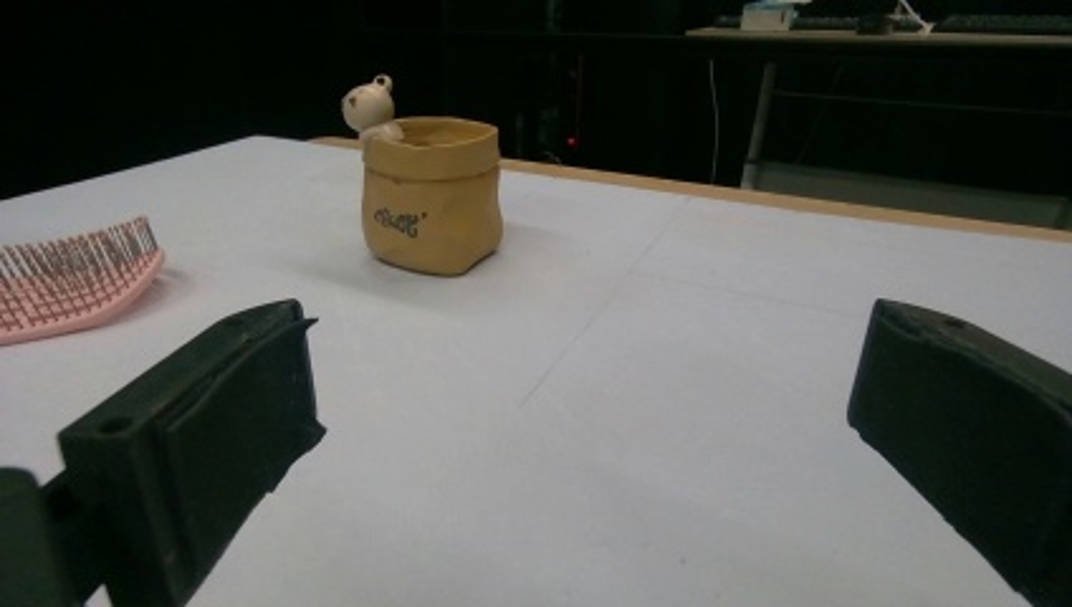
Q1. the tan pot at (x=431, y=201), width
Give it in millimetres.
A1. About 76 millimetres.

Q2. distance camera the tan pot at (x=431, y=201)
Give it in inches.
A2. It's roughly 11.8 inches from the lens.

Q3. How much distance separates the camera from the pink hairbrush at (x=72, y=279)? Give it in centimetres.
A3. The depth is 29.4 centimetres.

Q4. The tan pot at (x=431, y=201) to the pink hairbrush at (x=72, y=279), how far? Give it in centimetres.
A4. About 19.8 centimetres.

